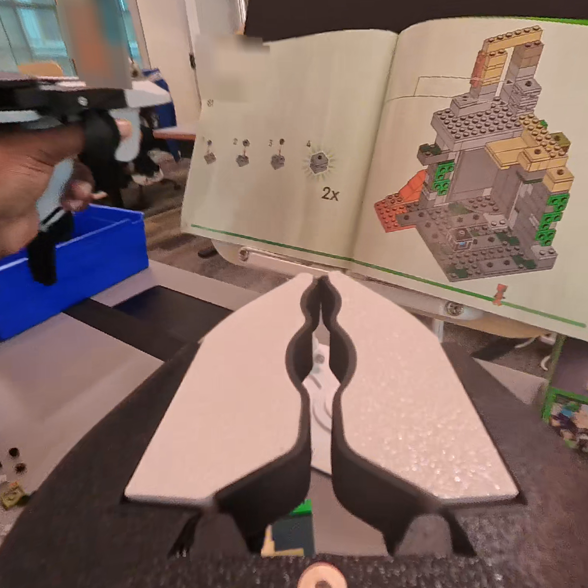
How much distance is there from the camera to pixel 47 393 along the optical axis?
494mm

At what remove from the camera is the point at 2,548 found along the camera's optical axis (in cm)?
6.0

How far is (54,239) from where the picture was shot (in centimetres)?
35.1

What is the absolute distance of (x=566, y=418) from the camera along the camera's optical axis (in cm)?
34.5

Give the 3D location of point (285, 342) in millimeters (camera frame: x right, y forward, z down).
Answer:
(-1, 96, 12)

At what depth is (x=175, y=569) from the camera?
0.052m

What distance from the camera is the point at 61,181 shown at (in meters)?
0.322

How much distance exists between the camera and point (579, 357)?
12.82 inches

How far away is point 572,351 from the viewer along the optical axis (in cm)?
32.7

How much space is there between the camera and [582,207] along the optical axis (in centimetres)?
23.2
